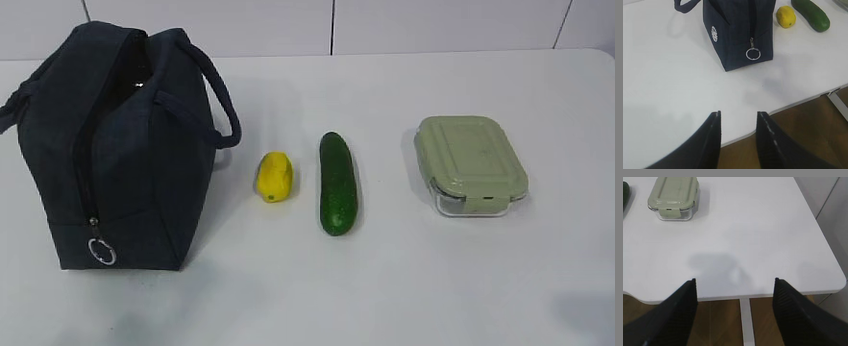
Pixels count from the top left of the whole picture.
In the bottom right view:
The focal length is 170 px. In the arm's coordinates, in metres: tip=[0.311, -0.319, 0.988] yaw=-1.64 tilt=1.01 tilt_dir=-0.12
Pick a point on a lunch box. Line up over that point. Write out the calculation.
Lunch box: at (674, 198)
Going straight down, the gripper lands at: (723, 335)
Gap right in the picture ≈ -0.114 m
Gap up in the picture ≈ 0.269 m
Picture right, in the arm's axes = (cos(yaw), sin(yaw)) = (cos(-1.64), sin(-1.64)) = (-0.069, -0.998)
Picture up, in the arm's axes = (-sin(yaw), cos(yaw)) = (0.998, -0.069)
Move = gap right * picture right + gap up * picture up = -0.114 * (-0.069, -0.998) + 0.269 * (0.998, -0.069) = (0.276, 0.095) m
Target = tip + move = (0.311, -0.319) + (0.276, 0.095) = (0.587, -0.224) m
Distance to move = sqrt(0.276^2 + 0.095^2) = 0.292 m
Already lined up (within 0.02 m)? 0.292 >= 0.02, so no
